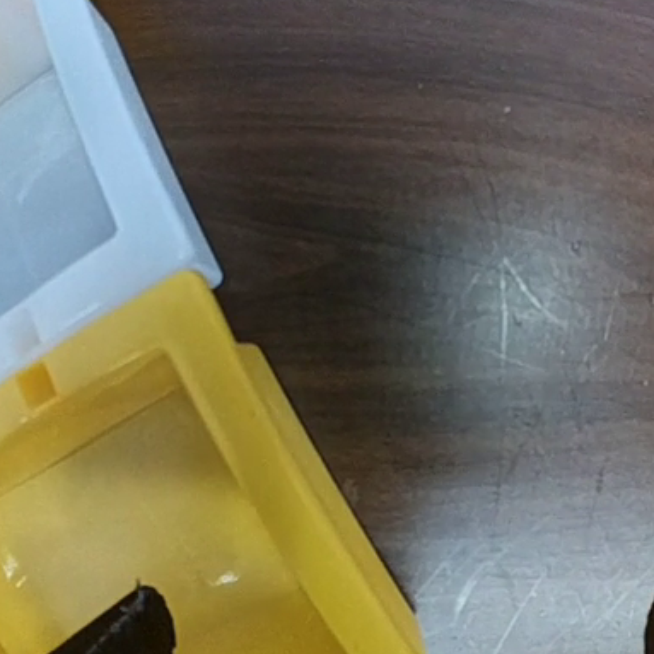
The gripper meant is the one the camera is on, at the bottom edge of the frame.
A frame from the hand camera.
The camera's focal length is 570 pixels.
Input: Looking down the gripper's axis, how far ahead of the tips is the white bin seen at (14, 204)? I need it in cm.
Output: About 9.8 cm, forward only.
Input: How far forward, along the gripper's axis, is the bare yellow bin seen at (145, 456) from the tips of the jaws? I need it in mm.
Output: Around 67 mm forward.
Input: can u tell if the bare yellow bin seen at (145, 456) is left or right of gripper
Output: Should be left.
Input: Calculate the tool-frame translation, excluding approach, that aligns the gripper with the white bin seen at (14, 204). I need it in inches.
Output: Move the gripper 5.2 in left and 2.4 in up.
